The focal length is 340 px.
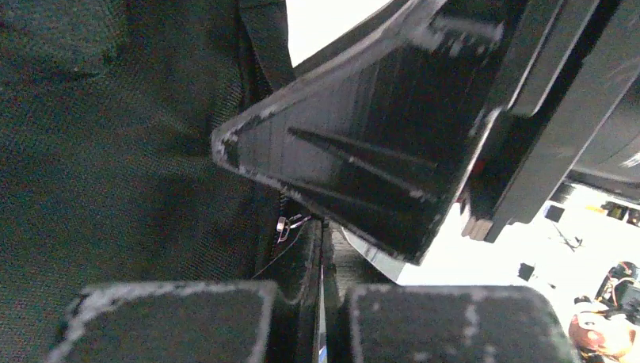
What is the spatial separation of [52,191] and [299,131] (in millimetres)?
84

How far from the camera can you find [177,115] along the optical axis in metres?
0.134

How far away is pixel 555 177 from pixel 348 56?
0.205ft

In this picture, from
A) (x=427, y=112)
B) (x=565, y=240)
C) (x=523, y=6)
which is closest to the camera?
(x=523, y=6)

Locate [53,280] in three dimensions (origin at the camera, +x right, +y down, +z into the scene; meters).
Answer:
(-0.091, 0.034, 0.117)

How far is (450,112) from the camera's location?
83 millimetres

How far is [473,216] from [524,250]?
0.625 metres

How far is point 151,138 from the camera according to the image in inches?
5.06

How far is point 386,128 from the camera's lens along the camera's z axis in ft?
0.304

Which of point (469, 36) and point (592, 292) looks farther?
point (592, 292)

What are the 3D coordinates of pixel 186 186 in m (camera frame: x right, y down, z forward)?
(-0.055, 0.002, 0.142)

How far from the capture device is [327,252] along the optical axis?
0.100 metres

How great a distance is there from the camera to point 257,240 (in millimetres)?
161

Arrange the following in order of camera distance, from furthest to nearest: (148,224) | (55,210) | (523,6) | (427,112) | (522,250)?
(522,250)
(148,224)
(55,210)
(427,112)
(523,6)

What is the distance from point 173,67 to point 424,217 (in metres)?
0.107

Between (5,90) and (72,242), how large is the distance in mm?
52

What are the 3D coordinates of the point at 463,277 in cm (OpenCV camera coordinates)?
(20.5, 13.6, 47.9)

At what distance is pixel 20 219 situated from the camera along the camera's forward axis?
10.8 cm

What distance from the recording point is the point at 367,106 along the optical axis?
9.1 centimetres

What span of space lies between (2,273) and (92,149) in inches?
1.79

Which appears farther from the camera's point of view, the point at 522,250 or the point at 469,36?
the point at 522,250

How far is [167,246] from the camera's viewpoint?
142mm

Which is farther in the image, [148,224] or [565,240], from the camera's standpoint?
[565,240]
